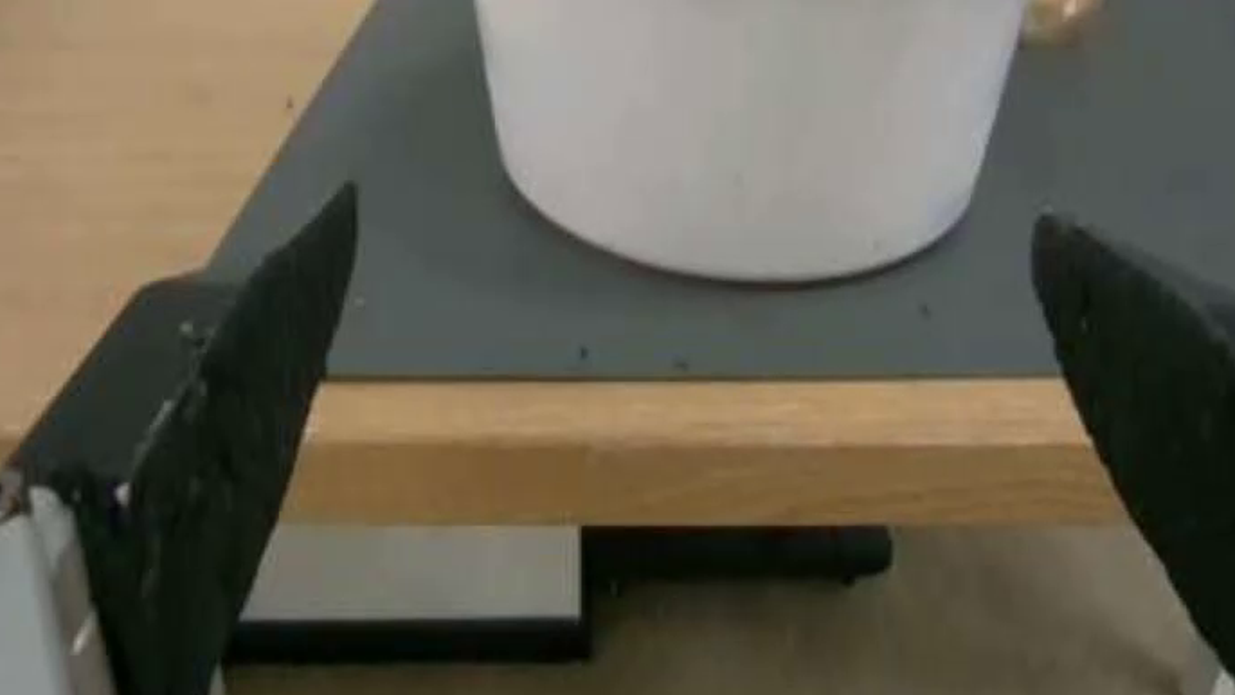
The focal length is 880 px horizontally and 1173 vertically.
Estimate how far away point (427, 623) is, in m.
1.16
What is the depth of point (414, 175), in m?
0.35
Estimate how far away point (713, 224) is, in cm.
27.6
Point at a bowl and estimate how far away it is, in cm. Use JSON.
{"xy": [755, 29], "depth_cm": 24.5}
